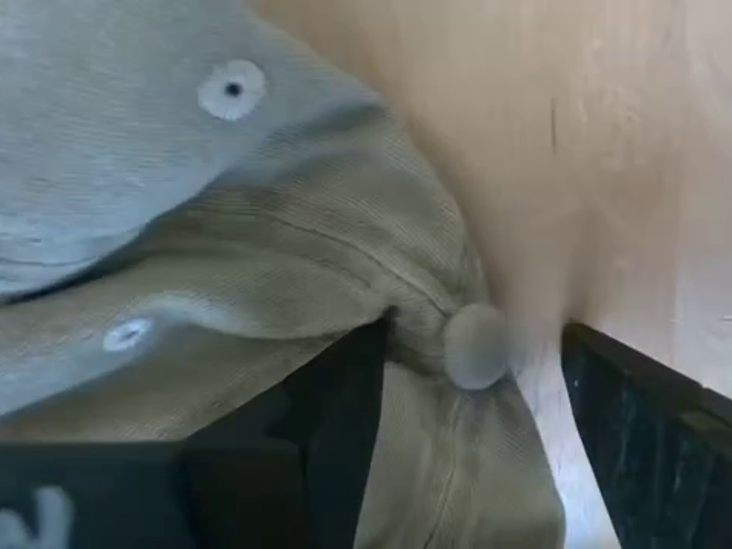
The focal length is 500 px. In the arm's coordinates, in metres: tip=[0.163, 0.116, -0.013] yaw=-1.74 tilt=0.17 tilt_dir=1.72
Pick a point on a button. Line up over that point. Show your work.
Button: at (476, 343)
Going straight down, the gripper lands at: (477, 358)
Error right in the picture ≈ 0.000 m
Error up in the picture ≈ 0.011 m
Picture right, in the arm's axes = (cos(yaw), sin(yaw)) = (cos(-1.74), sin(-1.74)) = (-0.168, -0.986)
Picture up, in the arm's axes = (-sin(yaw), cos(yaw)) = (0.986, -0.168)
Move = error right × picture right + error up × picture up = 0.000 × (-0.168, -0.986) + 0.011 × (0.986, -0.168) = (0.011, -0.002) m
Target = tip + move = (0.163, 0.116) + (0.011, -0.002) = (0.174, 0.114) m
Distance to move = √(0.011² + (-0.002)²) = 0.011 m
Already lined up (within 0.02 m)? 0.011 < 0.02, so yes
